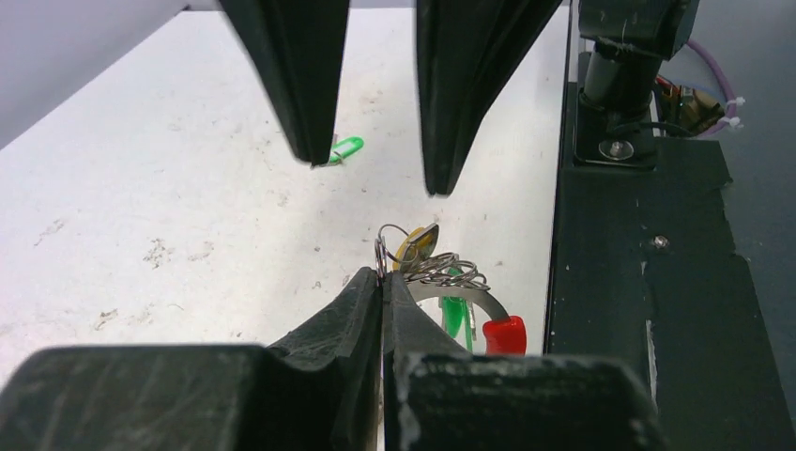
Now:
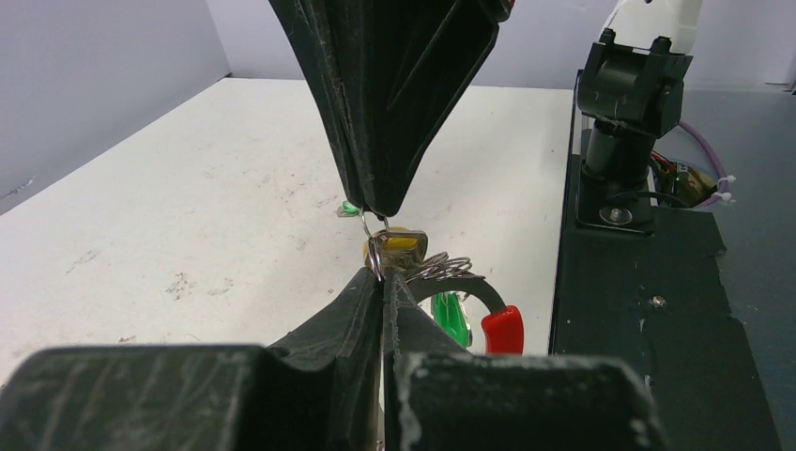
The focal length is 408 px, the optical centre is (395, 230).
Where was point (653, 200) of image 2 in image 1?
[656, 130]
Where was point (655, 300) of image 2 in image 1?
[657, 240]
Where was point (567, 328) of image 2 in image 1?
[566, 275]
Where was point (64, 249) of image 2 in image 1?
[28, 219]
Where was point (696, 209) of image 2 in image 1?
[702, 138]
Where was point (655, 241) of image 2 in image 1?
[658, 175]
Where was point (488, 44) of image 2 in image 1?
moved
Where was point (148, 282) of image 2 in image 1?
[124, 250]
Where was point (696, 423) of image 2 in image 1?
[697, 366]
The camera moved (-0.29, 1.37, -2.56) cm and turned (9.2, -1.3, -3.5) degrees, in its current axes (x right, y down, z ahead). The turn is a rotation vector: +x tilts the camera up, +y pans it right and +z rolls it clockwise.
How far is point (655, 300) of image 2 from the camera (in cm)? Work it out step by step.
Match in image 1: (657, 240)
Lens distortion: small
With the camera's turn undone = (657, 240) rotated by (-9.2, 1.3, 3.5) degrees = (673, 324)
Disparity in y = 324 − 300 = 24 px
Pixels from centre = 324 − 230 = 94 px
Depth = (focal length × move down − pixels from centre × move ahead) ÷ disparity = (408 × 1.37 − 94 × (-2.56)) ÷ 24 = (558.96 − (-240.64)) ÷ 24 = 799.6 ÷ 24 = 33.3 cm
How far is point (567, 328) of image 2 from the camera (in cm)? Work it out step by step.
Match in image 1: (566, 275)
Lens distortion: small
With the camera's turn undone = (566, 275) rotated by (-9.2, 1.3, 3.5) degrees = (578, 355)
Disparity in y = 355 − 328 = 27 px
Pixels from centre = 355 − 230 = 125 px
Depth = (focal length × move down − pixels from centre × move ahead) ÷ disparity = (408 × 1.37 − 125 × (-2.56)) ÷ 27 = (558.96 − (-320)) ÷ 27 = 878.96 ÷ 27 = 32.6 cm
